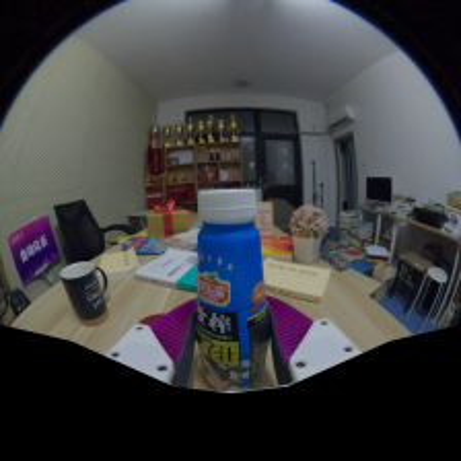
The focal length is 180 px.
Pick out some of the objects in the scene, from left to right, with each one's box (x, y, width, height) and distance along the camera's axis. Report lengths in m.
beige notebook: [99, 249, 41, 29]; 0.458 m
white book: [134, 249, 64, 37]; 0.448 m
gold gift box: [148, 210, 41, 27]; 0.796 m
gold trophy: [150, 126, 11, 22]; 2.870 m
beige notebook: [263, 257, 68, 46]; 0.376 m
white air conditioner: [327, 105, 29, 25]; 2.176 m
white book: [364, 245, 25, 12]; 1.426 m

